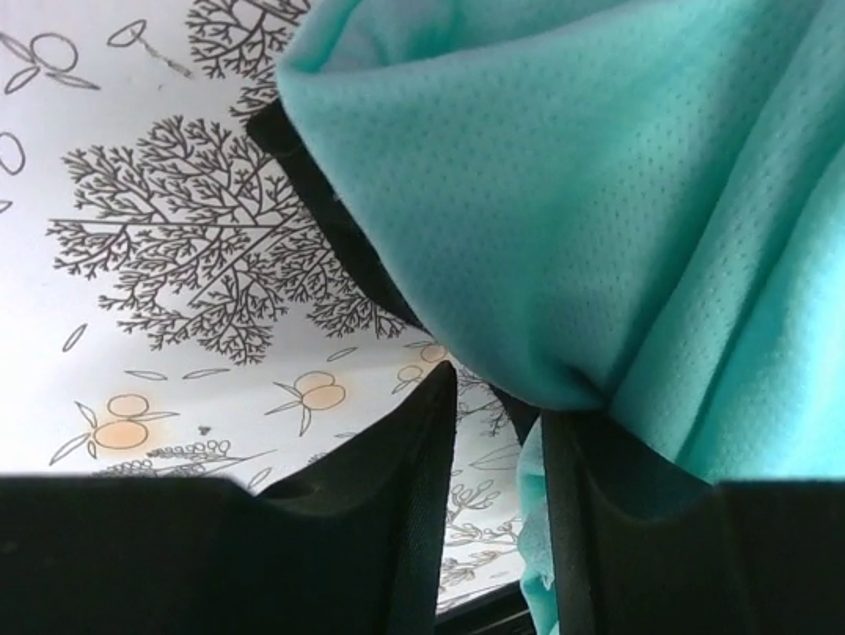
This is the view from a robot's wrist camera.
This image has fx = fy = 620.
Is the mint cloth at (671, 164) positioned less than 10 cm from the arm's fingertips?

Yes.

